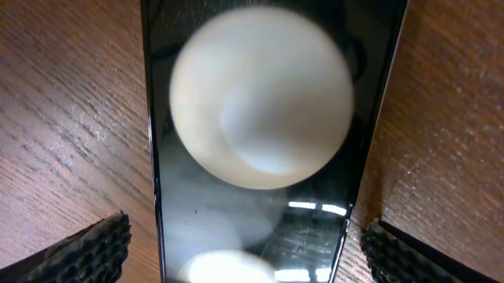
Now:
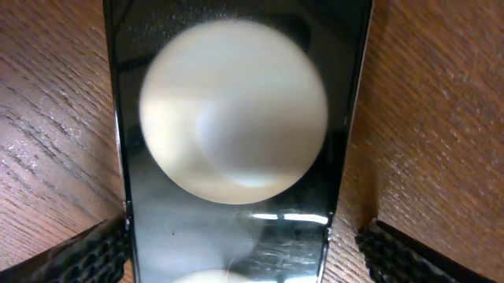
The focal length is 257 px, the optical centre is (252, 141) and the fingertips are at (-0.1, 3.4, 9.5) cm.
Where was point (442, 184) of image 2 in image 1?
[458, 184]
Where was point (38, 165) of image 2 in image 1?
[73, 163]
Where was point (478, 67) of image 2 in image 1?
[497, 60]
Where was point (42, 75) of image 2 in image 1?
[72, 86]
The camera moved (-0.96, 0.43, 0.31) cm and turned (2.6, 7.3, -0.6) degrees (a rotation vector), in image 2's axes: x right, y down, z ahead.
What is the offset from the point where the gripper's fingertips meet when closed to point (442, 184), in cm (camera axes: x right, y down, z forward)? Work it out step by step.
In image 1: (458, 184)
Lens distortion: small
Without the rotation = (458, 184) rotated by (-2.6, -7.3, 0.6) degrees = (410, 194)
Disparity in x = 410 - 442 = -32 px
Pixels from centre = 410 - 252 = 158 px
Depth = (focal length * move right - pixels from centre * move ahead) / disparity = (257 * (-0.96) - 158 * 0.31) / (-32) = (-246.72 - 48.98) / (-32) = -295.7 / (-32) = 9.2 cm
Right of the camera ~ 7.0 cm
Down from the camera ~ 1.6 cm
From the fingertips = (right, down, depth) - fingertips = (7.0, 1.6, 9.2) - (-0.1, 3.4, 9.5) = (7.1, -1.8, -0.3) cm
Is that point where the fingertips would close? no
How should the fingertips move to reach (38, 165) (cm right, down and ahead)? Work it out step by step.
In image 1: (73, 163)
Lens distortion: small
Without the rotation = (73, 163) rotated by (-2.6, -7.3, 0.6) degrees = (18, 176)
Disparity in x = 18 - 38 = -20 px
Pixels from centre = 18 - 252 = -234 px
Depth = (focal length * move right - pixels from centre * move ahead) / disparity = (257 * (-0.96) - (-234) * 0.31) / (-20) = (-246.72 - (-72.54)) / (-20) = -174.18 / (-20) = 8.7 cm
Right of the camera ~ -7.4 cm
Down from the camera ~ 0.8 cm
From the fingertips = (right, down, depth) - fingertips = (-7.4, 0.8, 8.7) - (-0.1, 3.4, 9.5) = (-7.3, -2.6, -0.8) cm
Is that point where the fingertips would close? no
